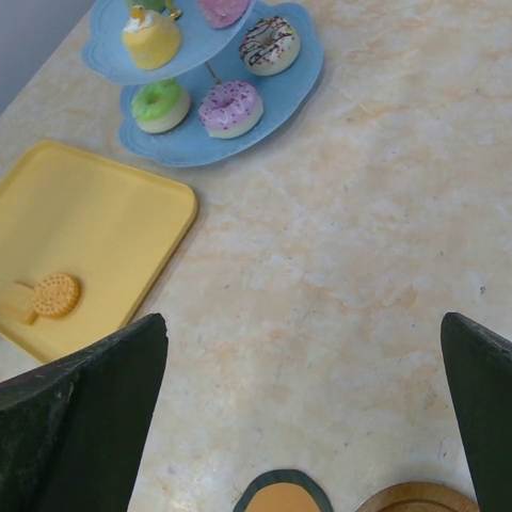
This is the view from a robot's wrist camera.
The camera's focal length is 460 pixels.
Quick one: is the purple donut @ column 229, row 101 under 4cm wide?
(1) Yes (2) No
2
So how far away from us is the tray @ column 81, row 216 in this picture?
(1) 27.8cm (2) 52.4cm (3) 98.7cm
2
